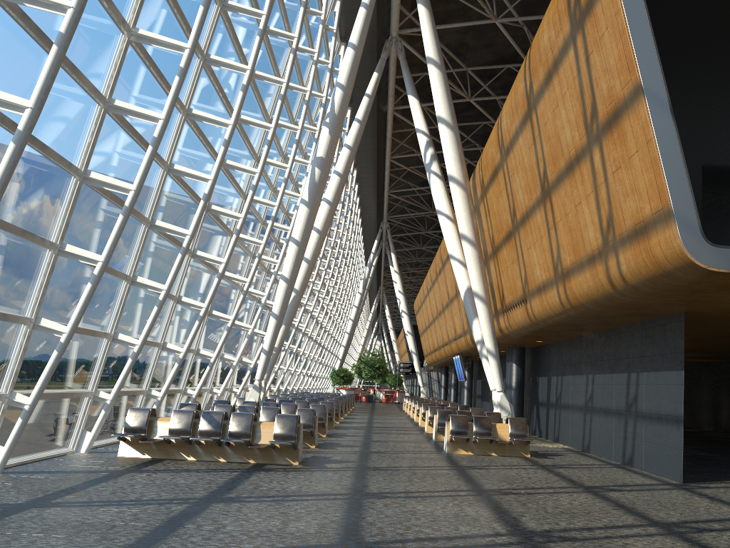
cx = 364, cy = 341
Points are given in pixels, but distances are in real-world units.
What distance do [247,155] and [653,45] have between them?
11083mm

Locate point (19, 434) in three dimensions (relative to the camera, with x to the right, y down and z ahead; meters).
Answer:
(-4.87, 1.31, 8.87)

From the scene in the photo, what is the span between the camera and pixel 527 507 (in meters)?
8.08

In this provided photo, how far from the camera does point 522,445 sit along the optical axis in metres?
14.4

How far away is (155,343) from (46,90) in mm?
8053

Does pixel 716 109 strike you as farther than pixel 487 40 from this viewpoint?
No

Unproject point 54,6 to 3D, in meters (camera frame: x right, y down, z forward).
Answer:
(-3.19, -3.46, 6.47)

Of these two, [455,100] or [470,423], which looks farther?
[455,100]

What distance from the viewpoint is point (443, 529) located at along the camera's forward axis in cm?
661

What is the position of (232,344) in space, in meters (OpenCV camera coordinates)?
(-4.45, 0.07, 21.03)

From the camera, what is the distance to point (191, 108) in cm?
1195

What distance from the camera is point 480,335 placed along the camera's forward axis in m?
20.3

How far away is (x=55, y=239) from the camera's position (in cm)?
903

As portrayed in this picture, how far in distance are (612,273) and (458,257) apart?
11.3m

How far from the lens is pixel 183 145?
12445 mm

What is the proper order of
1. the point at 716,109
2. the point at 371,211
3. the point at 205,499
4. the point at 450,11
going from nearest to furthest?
the point at 205,499 < the point at 716,109 < the point at 450,11 < the point at 371,211

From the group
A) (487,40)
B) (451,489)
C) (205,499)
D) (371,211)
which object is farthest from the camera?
(371,211)

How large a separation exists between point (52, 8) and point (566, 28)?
23.6 ft

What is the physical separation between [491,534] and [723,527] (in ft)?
9.99

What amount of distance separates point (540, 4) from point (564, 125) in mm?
19170

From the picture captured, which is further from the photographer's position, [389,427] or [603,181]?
[389,427]

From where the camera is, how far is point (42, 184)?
837 cm

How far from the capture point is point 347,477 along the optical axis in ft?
32.9
